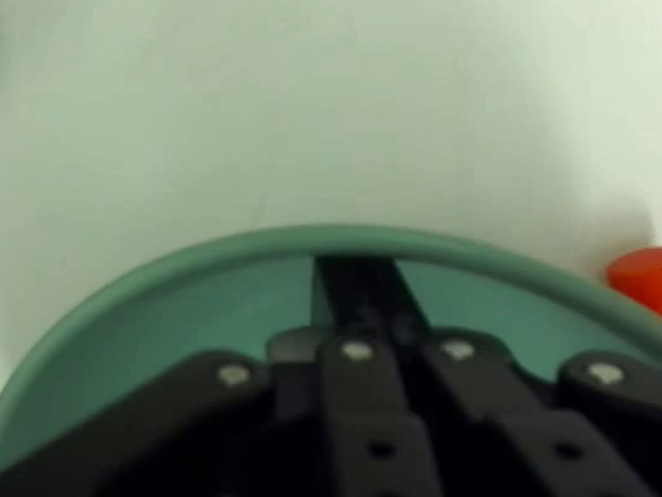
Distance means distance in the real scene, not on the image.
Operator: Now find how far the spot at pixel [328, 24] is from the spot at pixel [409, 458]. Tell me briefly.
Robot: About 14.7 centimeters.
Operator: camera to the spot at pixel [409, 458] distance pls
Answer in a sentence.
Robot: The camera is 10.0 centimeters from the spot at pixel [409, 458].
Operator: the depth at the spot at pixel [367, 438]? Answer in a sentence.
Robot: It's roughly 10.3 centimeters from the lens.
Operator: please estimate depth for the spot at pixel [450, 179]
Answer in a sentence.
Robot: That's 23.4 centimeters.
